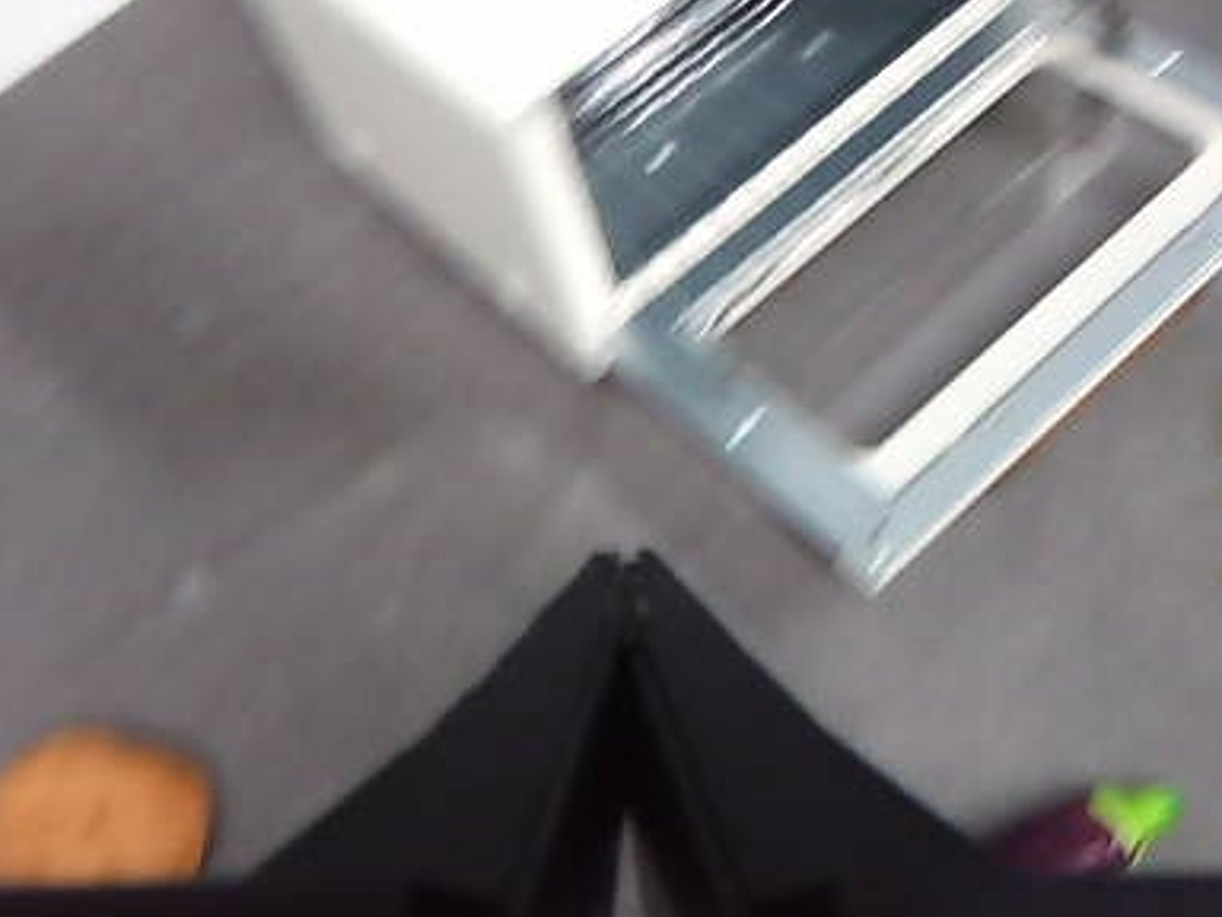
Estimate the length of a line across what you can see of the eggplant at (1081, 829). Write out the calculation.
Physical size ≈ 5.8 cm
Edge pixels: (1007, 829), (1169, 829)
Apparent size = 1169 - 1007 = 162 px
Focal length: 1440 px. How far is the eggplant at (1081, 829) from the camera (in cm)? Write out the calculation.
Depth = focal length · physical size / apparent size = 1440 · 5.8 / 162 = 51.6 cm
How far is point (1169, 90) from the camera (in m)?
0.638
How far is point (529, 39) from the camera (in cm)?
49.2
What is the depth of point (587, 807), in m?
0.099
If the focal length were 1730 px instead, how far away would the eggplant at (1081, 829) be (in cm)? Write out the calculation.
Depth = focal length · physical size / apparent size = 1730 · 5.8 / 162 = 61.9 cm
